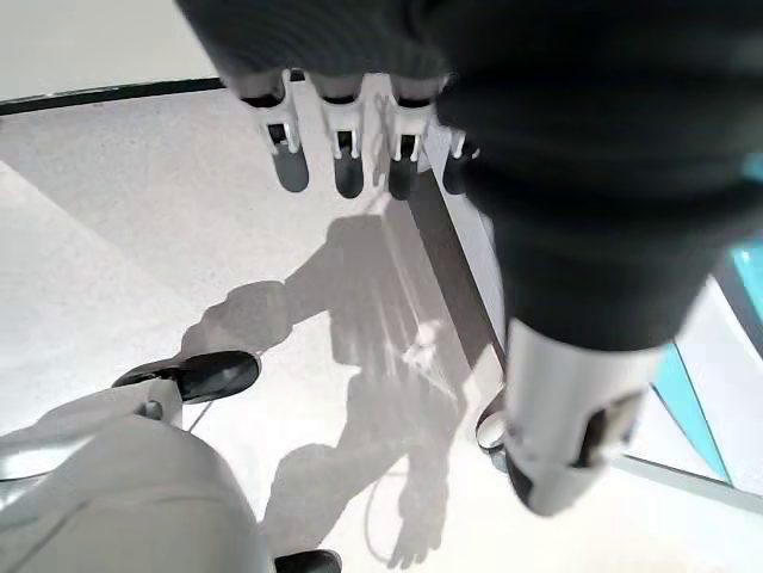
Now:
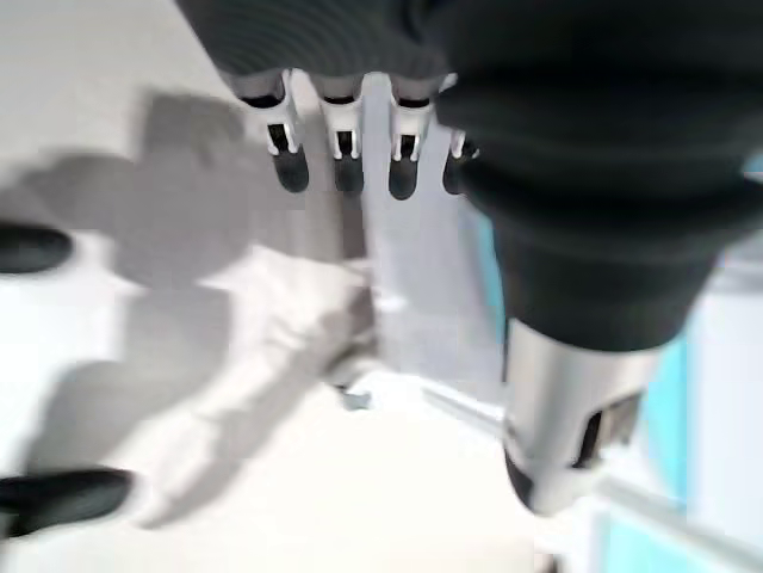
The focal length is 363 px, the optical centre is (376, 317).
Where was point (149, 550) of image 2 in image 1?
out of view
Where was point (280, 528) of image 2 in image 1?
out of view
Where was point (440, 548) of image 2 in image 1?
out of view
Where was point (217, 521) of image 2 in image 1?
out of view
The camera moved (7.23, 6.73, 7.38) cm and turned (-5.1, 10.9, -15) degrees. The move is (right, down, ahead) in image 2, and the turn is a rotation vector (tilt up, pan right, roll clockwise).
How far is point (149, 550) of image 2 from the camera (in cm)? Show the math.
Same point in image 1: out of view, so can't triangulate
Estimated depth ≈ 45.9 cm
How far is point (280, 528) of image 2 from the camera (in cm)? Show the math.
Same point in image 1: out of view, so can't triangulate
Estimated depth ≈ 54.3 cm
